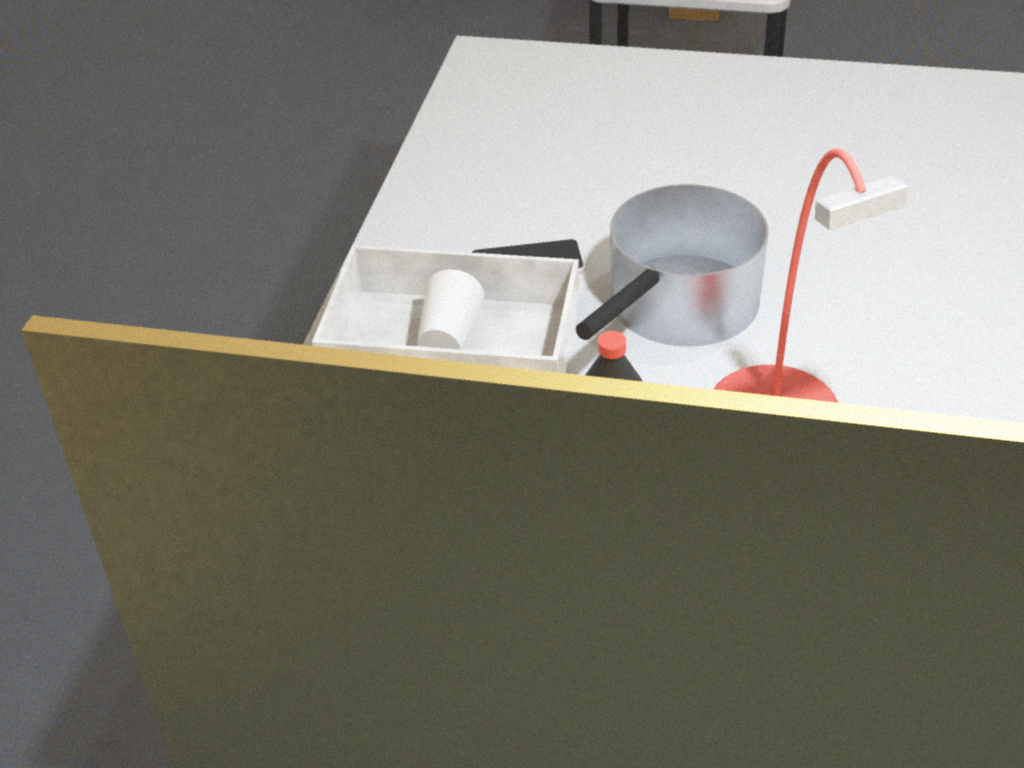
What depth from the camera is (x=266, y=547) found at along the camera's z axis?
1.31 metres

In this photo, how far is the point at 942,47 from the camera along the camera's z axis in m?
3.72

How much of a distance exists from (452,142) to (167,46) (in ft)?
6.47

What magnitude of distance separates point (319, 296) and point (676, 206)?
4.241ft

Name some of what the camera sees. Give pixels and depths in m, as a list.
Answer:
- pot (684, 246): 1.947 m

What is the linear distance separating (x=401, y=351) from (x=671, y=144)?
670mm

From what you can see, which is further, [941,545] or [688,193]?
[688,193]

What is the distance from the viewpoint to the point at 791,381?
1732 mm

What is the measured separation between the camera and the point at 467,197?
82.24 inches

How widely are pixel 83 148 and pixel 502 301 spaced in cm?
198.6

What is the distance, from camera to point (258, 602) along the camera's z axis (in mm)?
1368

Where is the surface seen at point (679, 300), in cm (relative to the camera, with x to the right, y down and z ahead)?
(20.7, -10.3, 176.7)

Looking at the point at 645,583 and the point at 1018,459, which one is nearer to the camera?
the point at 1018,459

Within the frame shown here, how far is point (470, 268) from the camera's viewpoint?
186.9 cm

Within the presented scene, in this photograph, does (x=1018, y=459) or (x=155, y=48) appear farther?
(x=155, y=48)

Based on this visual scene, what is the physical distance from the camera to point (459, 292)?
5.910 ft

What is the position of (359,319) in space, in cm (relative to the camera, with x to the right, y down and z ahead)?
(-20.0, -8.5, 188.0)

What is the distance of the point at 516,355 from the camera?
5.582ft
